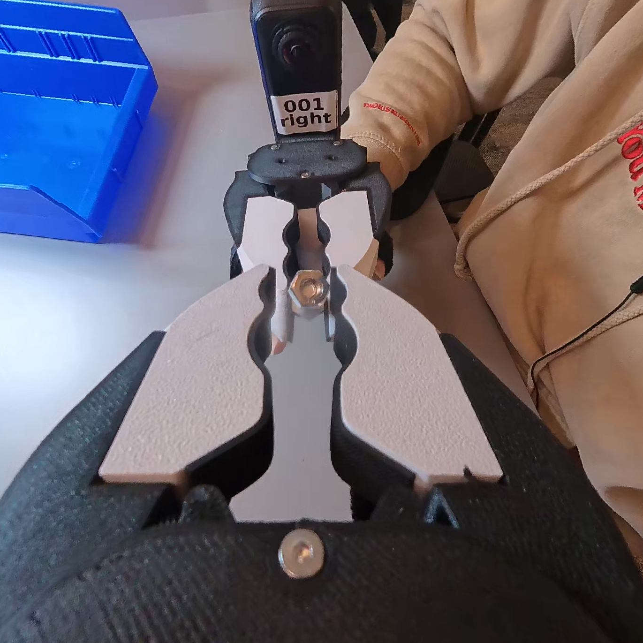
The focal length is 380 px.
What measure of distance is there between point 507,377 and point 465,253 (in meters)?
0.12

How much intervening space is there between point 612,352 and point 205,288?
12.86 inches

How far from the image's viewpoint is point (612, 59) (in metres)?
0.25

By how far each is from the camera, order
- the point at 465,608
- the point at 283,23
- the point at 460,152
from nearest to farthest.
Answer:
the point at 465,608
the point at 283,23
the point at 460,152

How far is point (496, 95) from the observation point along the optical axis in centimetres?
36.3

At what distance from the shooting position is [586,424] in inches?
11.66

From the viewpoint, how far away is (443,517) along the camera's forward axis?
6.4cm

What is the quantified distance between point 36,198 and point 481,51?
0.40 m

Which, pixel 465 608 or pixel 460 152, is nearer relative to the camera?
pixel 465 608

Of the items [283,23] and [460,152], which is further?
[460,152]

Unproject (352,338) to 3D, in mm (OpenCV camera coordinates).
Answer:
(8, 4, 97)

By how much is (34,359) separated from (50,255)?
10.4cm

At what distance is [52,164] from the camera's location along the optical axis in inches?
15.15

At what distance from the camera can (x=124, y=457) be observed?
66 millimetres

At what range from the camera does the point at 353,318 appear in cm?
10.1

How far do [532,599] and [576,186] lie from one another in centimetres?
31.7

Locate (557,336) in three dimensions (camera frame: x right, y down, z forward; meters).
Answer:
(0.185, 0.011, 0.309)

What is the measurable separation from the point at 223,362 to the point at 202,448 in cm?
2.2

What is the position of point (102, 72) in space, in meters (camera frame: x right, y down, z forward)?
(-0.239, -0.271, 0.381)

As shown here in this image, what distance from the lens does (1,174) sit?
1.232ft

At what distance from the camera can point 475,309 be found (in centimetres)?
37.0

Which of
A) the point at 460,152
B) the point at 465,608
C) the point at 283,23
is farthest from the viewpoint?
the point at 460,152
